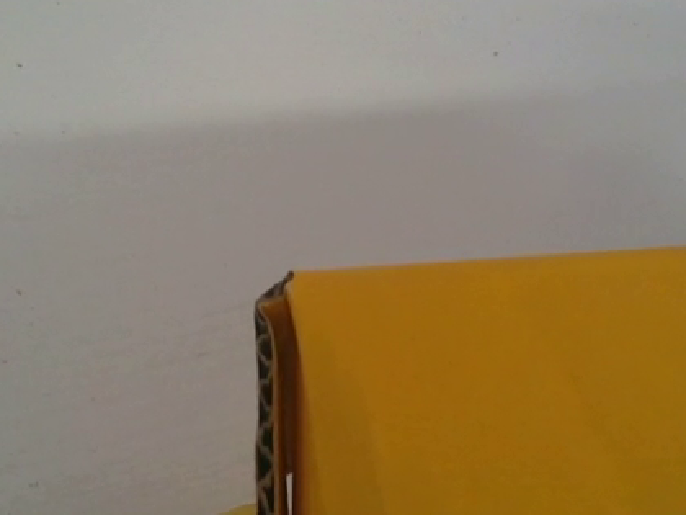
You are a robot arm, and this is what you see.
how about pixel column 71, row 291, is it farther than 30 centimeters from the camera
No.
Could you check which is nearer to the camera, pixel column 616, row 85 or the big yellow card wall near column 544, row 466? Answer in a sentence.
In the depth comparison of pixel column 616, row 85 and the big yellow card wall near column 544, row 466, the closer one is the big yellow card wall near column 544, row 466.
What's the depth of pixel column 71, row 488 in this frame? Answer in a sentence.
The scene depth at pixel column 71, row 488 is 13.5 centimeters.
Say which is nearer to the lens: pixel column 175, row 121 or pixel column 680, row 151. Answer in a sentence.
From the camera's viewpoint, the closer of pixel column 175, row 121 and pixel column 680, row 151 is pixel column 175, row 121.
